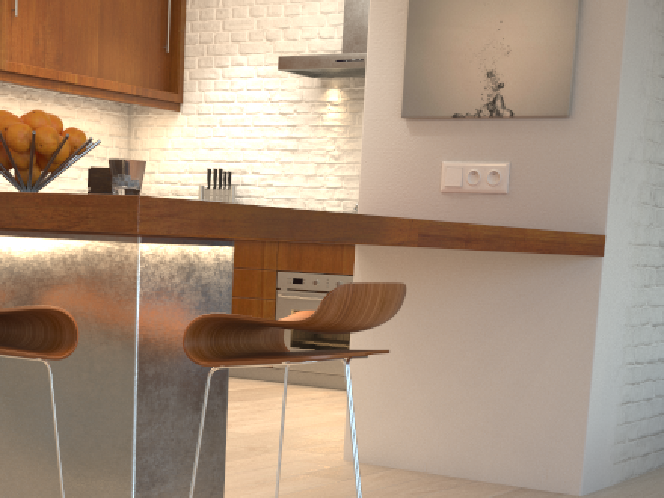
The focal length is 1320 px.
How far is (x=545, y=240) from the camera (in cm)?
422

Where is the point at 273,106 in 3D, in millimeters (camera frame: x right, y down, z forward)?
(-375, -881, 8721)

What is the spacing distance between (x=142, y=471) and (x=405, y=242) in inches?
35.7

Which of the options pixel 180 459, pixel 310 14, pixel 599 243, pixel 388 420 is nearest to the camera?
pixel 180 459

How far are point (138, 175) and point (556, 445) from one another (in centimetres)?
219

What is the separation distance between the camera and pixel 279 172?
868 cm

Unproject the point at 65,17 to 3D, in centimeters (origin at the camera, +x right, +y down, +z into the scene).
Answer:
(-159, -134, 818)

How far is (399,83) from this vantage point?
201 inches

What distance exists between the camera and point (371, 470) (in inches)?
197

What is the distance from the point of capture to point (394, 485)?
185 inches

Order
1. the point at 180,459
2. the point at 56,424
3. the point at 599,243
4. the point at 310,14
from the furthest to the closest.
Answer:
the point at 310,14
the point at 599,243
the point at 180,459
the point at 56,424

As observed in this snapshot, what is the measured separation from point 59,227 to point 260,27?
6276 millimetres

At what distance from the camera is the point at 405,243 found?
3450 mm

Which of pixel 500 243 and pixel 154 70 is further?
pixel 154 70

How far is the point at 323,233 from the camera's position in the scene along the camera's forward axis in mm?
3113

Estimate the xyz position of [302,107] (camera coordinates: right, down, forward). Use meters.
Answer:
(-0.19, -0.86, 8.60)

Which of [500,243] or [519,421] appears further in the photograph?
[519,421]

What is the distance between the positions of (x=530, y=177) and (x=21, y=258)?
2161 millimetres

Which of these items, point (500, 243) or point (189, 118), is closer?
point (500, 243)

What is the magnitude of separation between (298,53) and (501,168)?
3954mm

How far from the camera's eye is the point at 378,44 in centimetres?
517

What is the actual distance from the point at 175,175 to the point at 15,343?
6174 millimetres

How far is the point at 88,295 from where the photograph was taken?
10.3 ft
